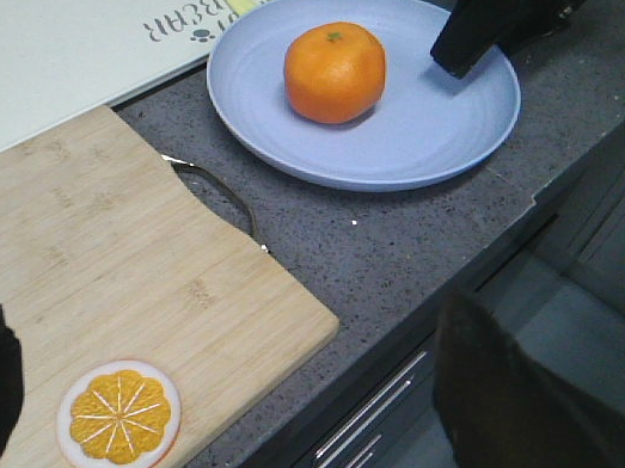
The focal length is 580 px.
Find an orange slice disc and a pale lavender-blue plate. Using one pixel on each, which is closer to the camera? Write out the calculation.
Orange slice disc: at (120, 418), depth ≈ 28.0 cm
Pale lavender-blue plate: at (422, 146), depth ≈ 42.5 cm
Compare the depths: 28.0 < 42.5
Answer: orange slice disc
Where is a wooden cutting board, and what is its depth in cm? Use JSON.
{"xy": [100, 277], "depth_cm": 33.5}
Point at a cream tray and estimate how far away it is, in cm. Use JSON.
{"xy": [65, 50], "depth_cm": 49.4}
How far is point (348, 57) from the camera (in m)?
0.396
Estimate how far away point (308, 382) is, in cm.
31.2
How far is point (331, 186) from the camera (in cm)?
37.7
